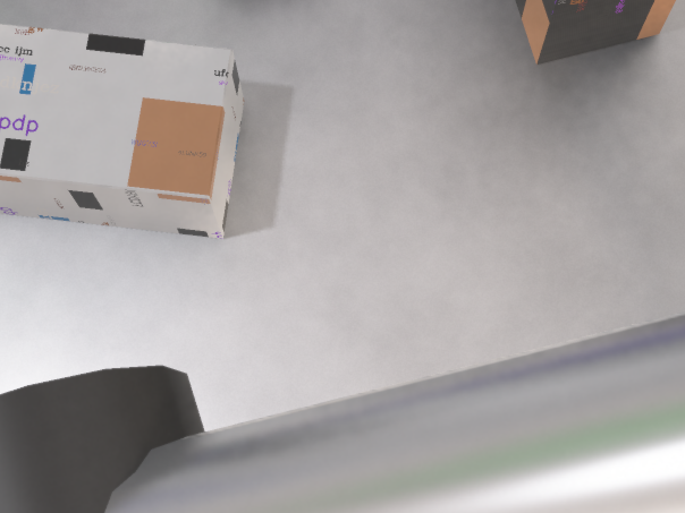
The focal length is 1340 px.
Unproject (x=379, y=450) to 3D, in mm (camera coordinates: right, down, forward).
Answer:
(8, 44, 304)

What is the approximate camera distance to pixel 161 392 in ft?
1.169

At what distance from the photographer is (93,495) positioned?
33.1 cm

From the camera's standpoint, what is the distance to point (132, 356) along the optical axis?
631 mm

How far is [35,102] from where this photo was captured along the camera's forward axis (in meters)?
0.597

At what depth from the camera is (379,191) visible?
2.134ft

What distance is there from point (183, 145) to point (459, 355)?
162 millimetres

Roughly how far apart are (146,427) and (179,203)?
0.851ft

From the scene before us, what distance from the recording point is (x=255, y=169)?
655 mm

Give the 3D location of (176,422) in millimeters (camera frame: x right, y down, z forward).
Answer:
(-44, 44, 356)

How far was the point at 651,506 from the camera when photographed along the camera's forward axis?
0.899 ft

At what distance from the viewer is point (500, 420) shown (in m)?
0.294

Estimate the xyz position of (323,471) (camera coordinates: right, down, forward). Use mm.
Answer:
(-4, 50, 308)

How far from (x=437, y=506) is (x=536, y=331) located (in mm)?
347

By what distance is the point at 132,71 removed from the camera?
0.601 metres
